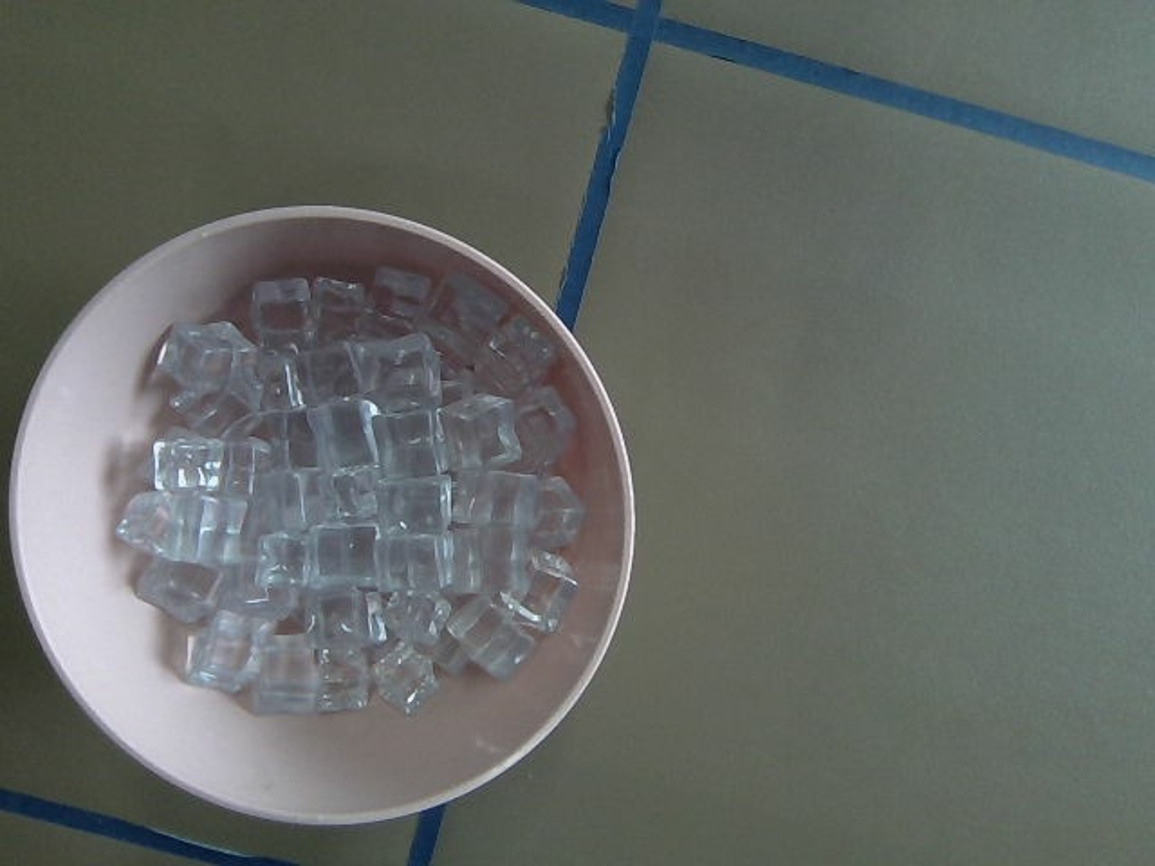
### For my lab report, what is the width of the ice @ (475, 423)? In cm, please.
2.5 cm

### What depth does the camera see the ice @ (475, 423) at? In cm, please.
30.3 cm

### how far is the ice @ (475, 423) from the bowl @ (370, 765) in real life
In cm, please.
13.2 cm

